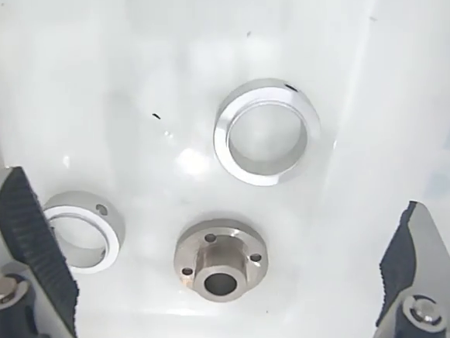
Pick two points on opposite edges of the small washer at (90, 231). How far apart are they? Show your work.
True size ~ 4.9 cm
Endpoints: (71, 191), (107, 267)
Apparent size = sqrt((107 - 71)**2 + (267 - 191)**2) = 84 px
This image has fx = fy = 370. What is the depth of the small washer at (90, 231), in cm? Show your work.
Depth = focal length * true size / apparent size = 370 * 4.9 / 84 = 21.6 cm
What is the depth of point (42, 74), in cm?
17.1
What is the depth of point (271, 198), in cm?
20.6
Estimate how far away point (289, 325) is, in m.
0.260
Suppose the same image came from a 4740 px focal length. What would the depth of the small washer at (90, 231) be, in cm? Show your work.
Depth = focal length * true size / apparent size = 4740 * 4.9 / 84 = 276.5 cm
